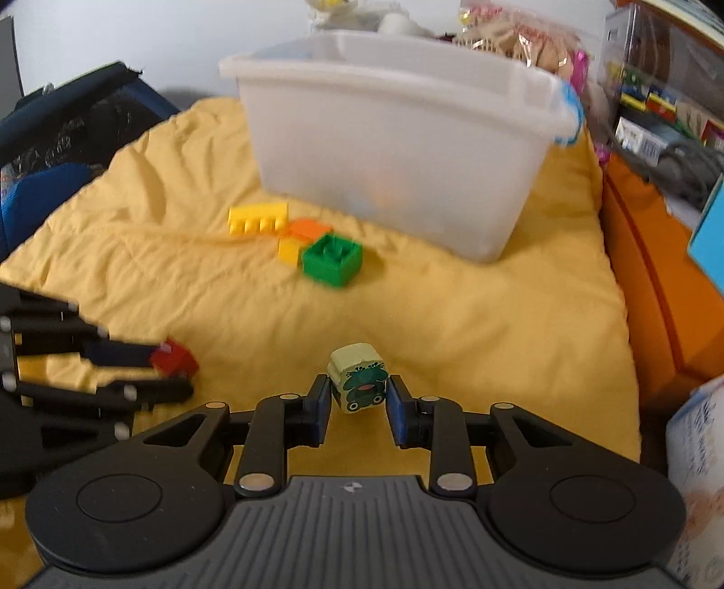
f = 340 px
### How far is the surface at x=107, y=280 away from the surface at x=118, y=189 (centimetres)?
About 16.1 cm.

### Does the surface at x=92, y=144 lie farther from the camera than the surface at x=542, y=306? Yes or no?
Yes.

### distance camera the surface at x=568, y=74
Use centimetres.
About 32.8 cm.

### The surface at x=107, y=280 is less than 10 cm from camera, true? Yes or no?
No.

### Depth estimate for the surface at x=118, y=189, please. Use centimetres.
About 30.5 cm.

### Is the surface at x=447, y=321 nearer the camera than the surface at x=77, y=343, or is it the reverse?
The surface at x=77, y=343.

